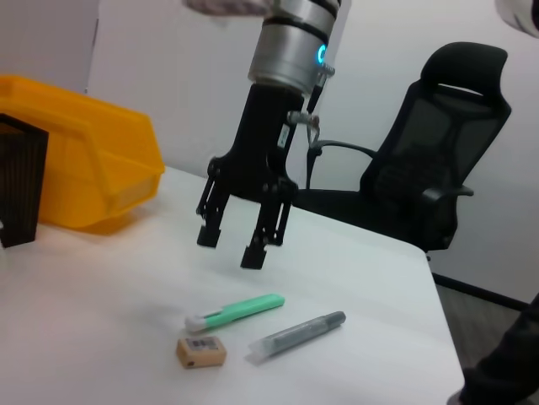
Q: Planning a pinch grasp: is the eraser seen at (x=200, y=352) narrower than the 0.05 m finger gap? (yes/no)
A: yes
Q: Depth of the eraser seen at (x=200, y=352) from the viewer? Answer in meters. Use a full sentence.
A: The camera sees the eraser seen at (x=200, y=352) at a depth of 0.371 m.
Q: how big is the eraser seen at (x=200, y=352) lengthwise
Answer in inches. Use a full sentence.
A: Judging from the image, the eraser seen at (x=200, y=352) is about 1.4 in long.
